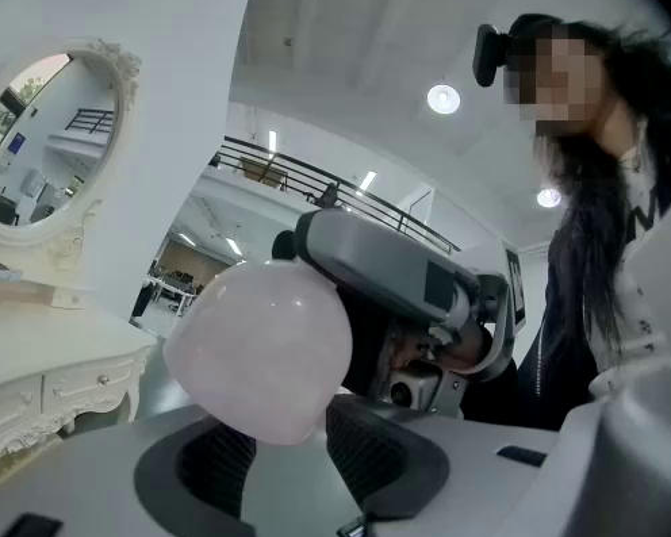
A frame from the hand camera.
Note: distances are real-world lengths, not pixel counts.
- spatial distance the spot at pixel x=131, y=149 to the spot at pixel x=233, y=433: 1022 mm
- spatial distance the spot at pixel x=294, y=119 to the spot at pixel x=461, y=195: 4246 mm
- spatial distance the spot at pixel x=471, y=379 to the spot at pixel x=459, y=405: 20 mm
- the spot at pixel x=294, y=119 z distance from camera: 4105 mm
- the spot at pixel x=471, y=379 camera range: 112 mm
- the spot at pixel x=478, y=194 depth (from camera): 4477 mm
